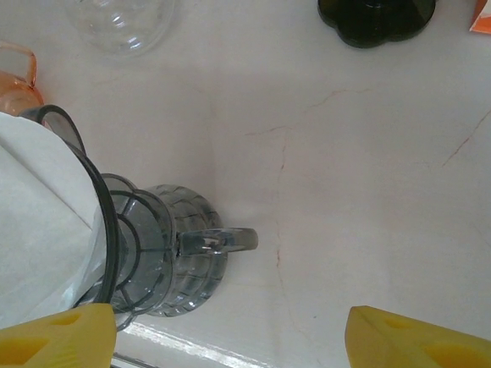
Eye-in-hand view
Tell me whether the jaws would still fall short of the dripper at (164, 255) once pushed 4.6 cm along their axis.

Yes.

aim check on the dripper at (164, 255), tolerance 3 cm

No.

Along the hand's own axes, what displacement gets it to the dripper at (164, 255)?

Left: 3.9 cm / down: 4.4 cm / forward: 9.3 cm.

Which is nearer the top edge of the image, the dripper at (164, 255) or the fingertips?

The dripper at (164, 255).

